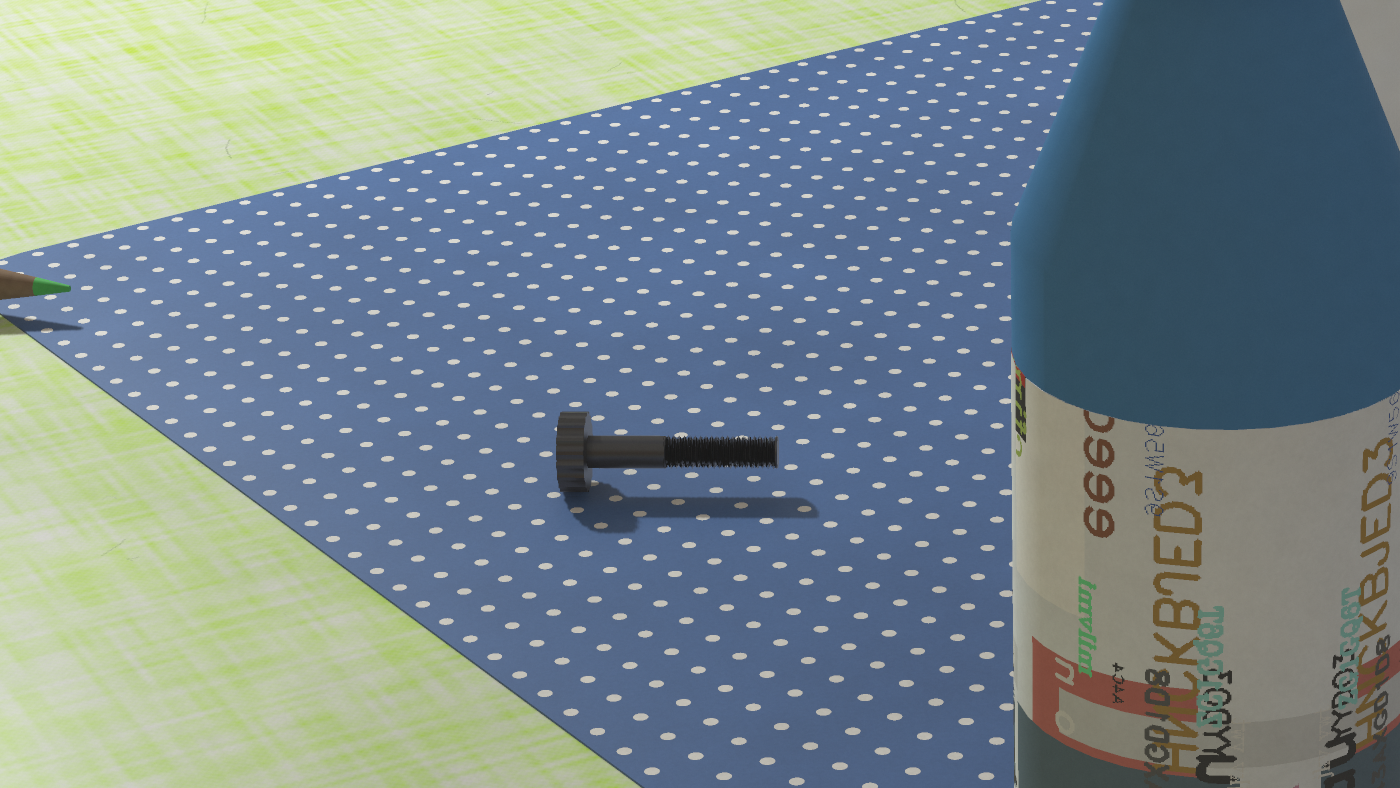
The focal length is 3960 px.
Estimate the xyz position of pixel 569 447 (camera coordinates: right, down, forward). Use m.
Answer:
(-0.023, 0.009, 0.698)

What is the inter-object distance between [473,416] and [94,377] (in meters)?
0.079

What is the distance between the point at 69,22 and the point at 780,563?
0.360m

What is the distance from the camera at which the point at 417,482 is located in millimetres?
712

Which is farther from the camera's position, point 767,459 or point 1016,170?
point 1016,170

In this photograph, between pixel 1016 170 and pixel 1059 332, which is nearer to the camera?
pixel 1059 332

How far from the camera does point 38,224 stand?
84.2 centimetres

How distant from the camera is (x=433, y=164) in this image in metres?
0.866

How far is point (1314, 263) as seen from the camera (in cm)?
47.5

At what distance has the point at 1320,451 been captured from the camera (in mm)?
483

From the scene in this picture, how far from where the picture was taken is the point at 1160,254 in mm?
475

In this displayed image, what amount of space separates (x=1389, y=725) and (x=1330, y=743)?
12mm

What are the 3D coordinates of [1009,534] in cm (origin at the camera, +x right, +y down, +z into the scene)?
(5.3, 2.4, 68.3)

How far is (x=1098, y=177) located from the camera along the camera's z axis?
48.0cm

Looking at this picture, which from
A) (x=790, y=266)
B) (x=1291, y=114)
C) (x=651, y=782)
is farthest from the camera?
(x=790, y=266)

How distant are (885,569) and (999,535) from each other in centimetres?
2.3

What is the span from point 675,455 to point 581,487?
0.018 m

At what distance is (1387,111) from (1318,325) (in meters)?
0.165

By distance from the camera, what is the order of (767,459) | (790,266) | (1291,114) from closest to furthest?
(1291,114)
(767,459)
(790,266)

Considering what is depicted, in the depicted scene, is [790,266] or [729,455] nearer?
[729,455]

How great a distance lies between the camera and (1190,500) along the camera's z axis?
1.589ft

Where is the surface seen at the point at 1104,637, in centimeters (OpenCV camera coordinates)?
(5.1, 3.1, 49.7)

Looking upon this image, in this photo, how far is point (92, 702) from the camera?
640 mm
